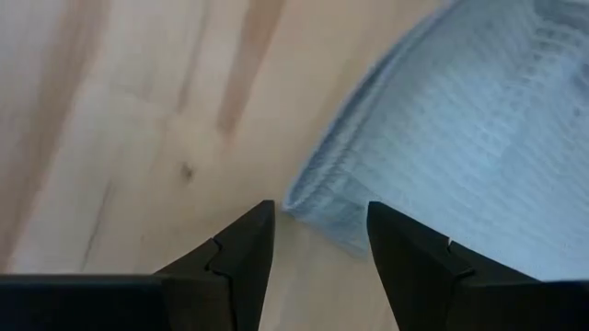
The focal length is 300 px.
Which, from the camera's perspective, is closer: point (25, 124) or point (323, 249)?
point (25, 124)

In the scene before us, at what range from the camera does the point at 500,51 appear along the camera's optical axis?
142 mm

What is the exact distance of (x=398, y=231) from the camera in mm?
80

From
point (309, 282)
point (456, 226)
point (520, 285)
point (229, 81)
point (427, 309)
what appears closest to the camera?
point (520, 285)

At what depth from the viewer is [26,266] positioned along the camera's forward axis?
2.90 inches

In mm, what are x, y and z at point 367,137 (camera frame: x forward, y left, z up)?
(120, -28, 12)

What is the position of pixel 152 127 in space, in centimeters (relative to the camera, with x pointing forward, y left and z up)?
(8.2, 4.0, 1.1)

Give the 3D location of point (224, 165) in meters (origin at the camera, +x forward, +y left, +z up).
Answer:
(0.093, 0.023, 0.001)

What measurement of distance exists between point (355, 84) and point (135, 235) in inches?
3.51

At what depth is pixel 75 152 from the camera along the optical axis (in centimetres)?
7.5

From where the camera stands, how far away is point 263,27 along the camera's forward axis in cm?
9.1

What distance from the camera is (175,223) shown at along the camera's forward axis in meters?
0.089

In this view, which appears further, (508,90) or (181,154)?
(508,90)

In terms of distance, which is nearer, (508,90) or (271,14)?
(271,14)

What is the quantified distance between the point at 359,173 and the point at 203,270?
0.077 metres

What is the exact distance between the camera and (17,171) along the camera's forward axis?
0.070 m

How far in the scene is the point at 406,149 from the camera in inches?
5.13

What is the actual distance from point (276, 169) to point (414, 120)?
6.8 centimetres

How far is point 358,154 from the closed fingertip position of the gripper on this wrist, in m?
0.030

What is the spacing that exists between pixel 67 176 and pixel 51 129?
1.2 centimetres

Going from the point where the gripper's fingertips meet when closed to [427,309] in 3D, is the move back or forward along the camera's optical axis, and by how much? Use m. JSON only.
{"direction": "back", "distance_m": 0.042}

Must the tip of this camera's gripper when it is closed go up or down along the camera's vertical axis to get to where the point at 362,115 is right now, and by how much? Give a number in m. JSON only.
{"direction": "up", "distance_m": 0.040}

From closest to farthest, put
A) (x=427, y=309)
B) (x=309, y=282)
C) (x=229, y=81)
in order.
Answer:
(x=427, y=309) < (x=229, y=81) < (x=309, y=282)

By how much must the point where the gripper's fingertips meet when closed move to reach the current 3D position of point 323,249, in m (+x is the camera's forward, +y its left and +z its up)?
(0.009, 0.000, -0.013)

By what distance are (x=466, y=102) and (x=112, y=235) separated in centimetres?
15.2

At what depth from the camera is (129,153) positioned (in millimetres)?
80

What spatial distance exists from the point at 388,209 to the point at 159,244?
2.81 inches
